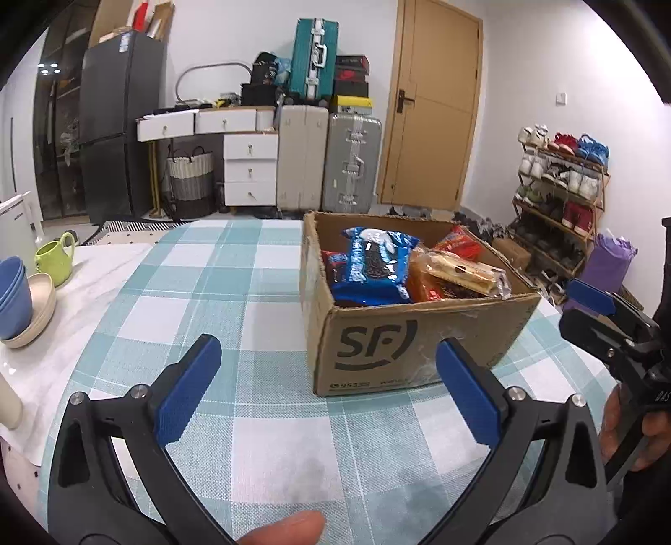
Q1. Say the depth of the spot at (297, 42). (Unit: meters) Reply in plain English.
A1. The spot at (297, 42) appears at a camera distance of 1.337 m.

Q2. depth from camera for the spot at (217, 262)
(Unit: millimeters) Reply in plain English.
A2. The distance from the camera to the spot at (217, 262) is 427 mm.

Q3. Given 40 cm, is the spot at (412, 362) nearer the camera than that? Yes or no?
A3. Yes.

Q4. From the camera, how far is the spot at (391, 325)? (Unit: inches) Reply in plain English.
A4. From the lens, the spot at (391, 325) is about 7.2 in away.

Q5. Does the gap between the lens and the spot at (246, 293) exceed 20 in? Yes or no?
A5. No.

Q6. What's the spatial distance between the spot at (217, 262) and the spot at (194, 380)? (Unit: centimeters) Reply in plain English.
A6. The estimated distance from the spot at (194, 380) to the spot at (217, 262) is 38.2 cm.

